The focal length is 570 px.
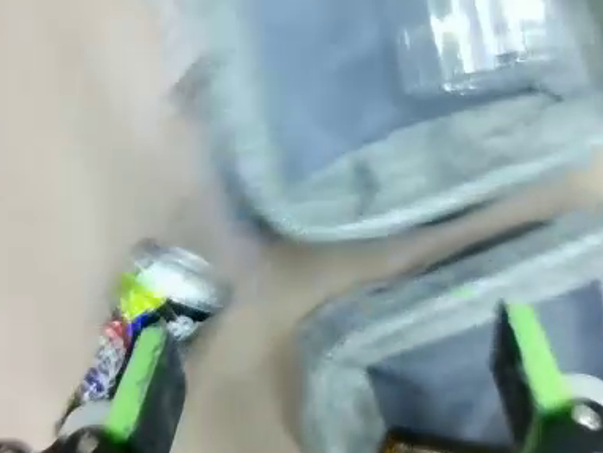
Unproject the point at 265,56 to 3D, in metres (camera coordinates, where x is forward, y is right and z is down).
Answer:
(0.308, -0.019, -0.094)

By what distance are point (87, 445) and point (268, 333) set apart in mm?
225

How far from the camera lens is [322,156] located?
0.312m

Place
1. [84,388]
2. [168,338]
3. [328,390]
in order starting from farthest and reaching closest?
[84,388]
[328,390]
[168,338]

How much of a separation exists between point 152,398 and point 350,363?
0.207 m

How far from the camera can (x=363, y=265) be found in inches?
12.71

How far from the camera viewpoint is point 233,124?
219 mm

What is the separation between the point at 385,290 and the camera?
305 mm

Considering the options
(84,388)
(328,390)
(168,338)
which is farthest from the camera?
(84,388)

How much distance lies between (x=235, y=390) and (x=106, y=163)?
149 mm

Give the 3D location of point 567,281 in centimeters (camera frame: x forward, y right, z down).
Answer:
(32.3, 16.2, 3.5)

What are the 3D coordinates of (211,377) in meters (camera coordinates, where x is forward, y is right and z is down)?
(0.319, -0.050, 0.087)

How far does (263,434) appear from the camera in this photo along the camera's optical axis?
32.3cm

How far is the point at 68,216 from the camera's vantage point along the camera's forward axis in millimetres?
310

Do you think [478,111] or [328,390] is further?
[478,111]

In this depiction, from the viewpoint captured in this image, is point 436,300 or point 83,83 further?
point 83,83

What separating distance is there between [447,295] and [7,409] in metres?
0.264

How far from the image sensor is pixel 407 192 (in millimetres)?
290

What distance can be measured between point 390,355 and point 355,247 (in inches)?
2.52

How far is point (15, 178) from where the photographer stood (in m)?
0.306

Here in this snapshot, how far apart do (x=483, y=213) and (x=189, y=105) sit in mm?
181

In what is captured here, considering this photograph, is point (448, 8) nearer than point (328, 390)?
No

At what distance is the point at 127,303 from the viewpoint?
26.6cm
